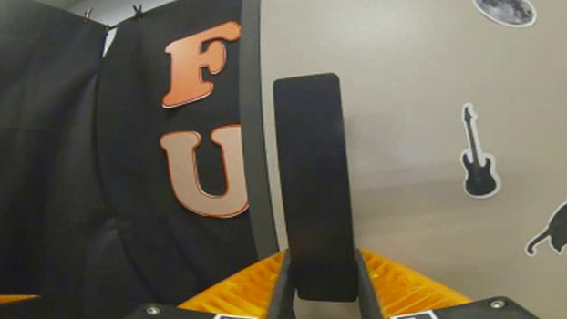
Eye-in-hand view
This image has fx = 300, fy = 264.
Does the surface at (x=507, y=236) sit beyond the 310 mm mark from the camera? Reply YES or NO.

NO.

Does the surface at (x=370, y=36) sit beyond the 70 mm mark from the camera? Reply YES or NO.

YES.

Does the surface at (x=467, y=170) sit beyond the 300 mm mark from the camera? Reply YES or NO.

NO.

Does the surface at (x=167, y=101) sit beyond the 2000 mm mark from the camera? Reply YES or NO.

NO.

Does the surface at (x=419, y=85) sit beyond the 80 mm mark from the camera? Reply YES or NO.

YES.

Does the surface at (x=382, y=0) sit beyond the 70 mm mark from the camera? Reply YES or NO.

YES.

